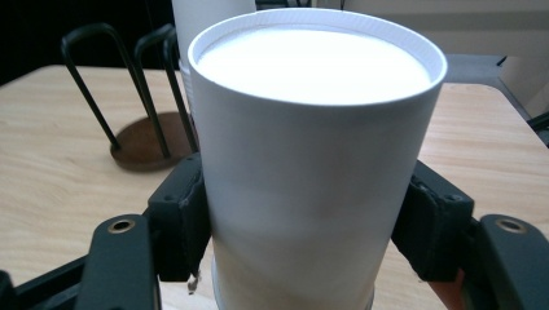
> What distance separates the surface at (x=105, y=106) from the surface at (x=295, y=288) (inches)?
17.7
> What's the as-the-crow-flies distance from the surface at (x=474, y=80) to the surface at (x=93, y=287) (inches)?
88.3
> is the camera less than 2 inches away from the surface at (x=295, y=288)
no
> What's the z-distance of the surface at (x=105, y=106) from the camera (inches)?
16.6
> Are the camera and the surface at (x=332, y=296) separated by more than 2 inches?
yes
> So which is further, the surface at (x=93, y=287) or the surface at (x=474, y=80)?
surface at (x=474, y=80)
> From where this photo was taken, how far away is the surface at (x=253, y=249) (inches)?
2.6
